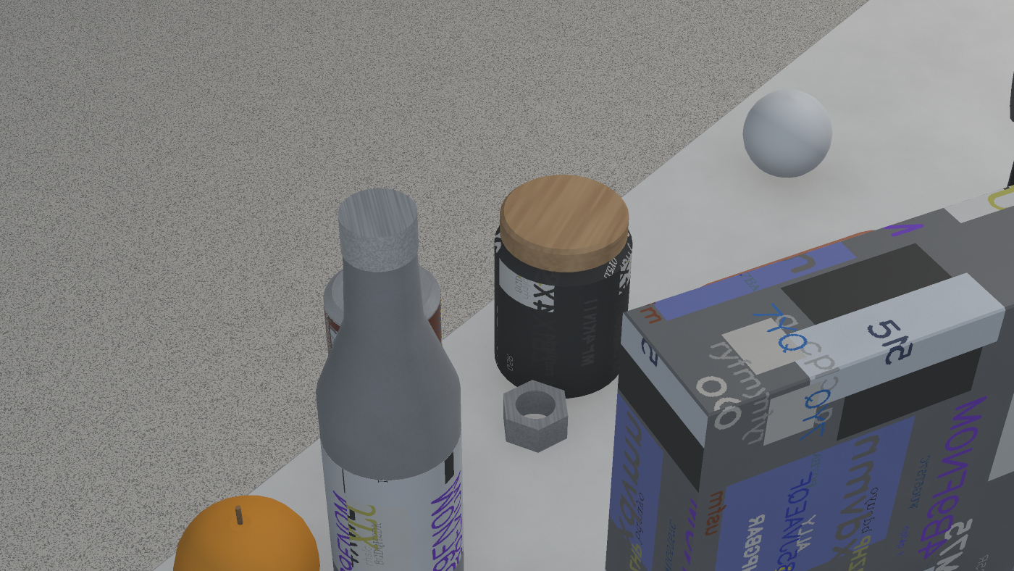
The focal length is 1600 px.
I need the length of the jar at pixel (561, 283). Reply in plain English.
The object referred to as the jar at pixel (561, 283) is roughly 11.1 centimetres long.
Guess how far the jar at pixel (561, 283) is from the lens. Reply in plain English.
Measured from the camera, the jar at pixel (561, 283) is 79.7 centimetres away.
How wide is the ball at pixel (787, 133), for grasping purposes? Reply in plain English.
The width of the ball at pixel (787, 133) is 5.4 centimetres.
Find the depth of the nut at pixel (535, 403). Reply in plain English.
The image puts the nut at pixel (535, 403) at a depth of 84.3 centimetres.
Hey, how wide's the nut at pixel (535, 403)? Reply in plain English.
The nut at pixel (535, 403) is roughly 3.3 centimetres across.
